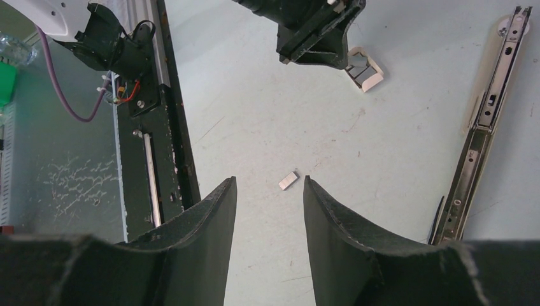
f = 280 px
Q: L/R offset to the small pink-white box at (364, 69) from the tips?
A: right by 12.6 centimeters
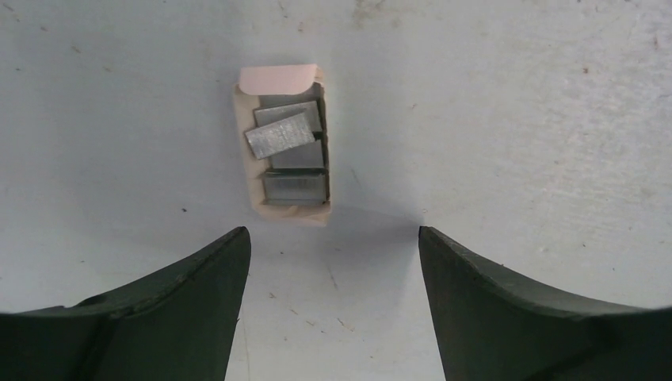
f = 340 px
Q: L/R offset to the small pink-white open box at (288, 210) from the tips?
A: left by 2.0 centimeters
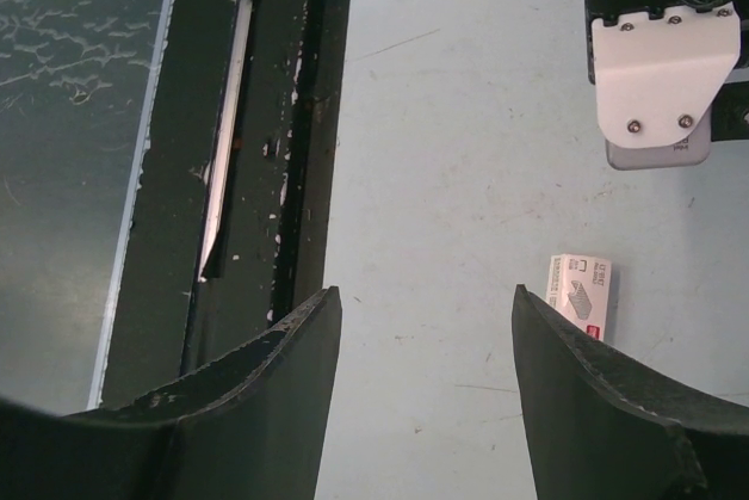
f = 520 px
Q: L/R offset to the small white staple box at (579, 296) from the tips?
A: right by 9.1 centimeters
